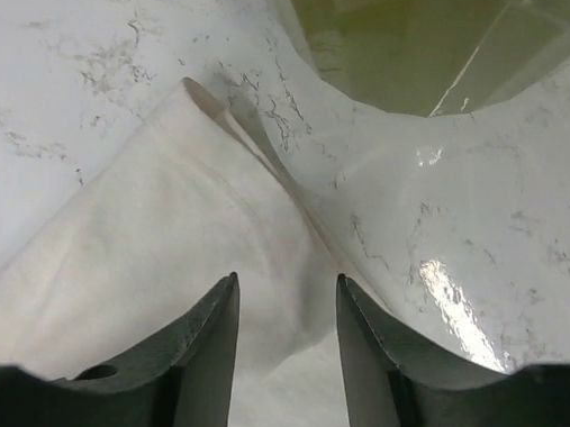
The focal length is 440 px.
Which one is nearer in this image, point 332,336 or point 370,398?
point 370,398

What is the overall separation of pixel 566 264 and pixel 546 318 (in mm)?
24

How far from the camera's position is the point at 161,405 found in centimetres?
6.1

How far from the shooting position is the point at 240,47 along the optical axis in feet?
0.709

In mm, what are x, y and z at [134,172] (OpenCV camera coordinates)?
(-72, -20, 213)

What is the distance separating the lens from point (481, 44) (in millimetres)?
181

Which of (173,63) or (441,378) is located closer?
(441,378)

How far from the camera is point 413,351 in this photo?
0.276 feet

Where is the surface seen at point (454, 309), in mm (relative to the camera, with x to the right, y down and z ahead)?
(75, 42, 191)

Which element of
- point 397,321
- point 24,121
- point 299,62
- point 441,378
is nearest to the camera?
point 441,378

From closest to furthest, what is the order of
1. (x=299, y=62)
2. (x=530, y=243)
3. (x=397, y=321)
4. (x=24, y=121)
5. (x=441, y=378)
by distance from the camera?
1. (x=441, y=378)
2. (x=397, y=321)
3. (x=530, y=243)
4. (x=299, y=62)
5. (x=24, y=121)

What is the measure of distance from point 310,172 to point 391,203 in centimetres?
4.0

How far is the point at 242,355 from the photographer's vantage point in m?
0.203

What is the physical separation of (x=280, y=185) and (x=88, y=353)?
13.0cm

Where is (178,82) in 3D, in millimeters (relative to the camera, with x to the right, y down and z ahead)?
(-53, -65, 222)

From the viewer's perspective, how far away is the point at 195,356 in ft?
0.273

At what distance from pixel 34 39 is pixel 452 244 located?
24.1cm

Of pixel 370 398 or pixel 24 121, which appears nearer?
pixel 370 398

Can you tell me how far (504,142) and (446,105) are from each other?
0.096 feet

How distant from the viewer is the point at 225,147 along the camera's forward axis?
201mm

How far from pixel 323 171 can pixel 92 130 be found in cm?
12.4

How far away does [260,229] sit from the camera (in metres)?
0.201

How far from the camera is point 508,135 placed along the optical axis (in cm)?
18.8
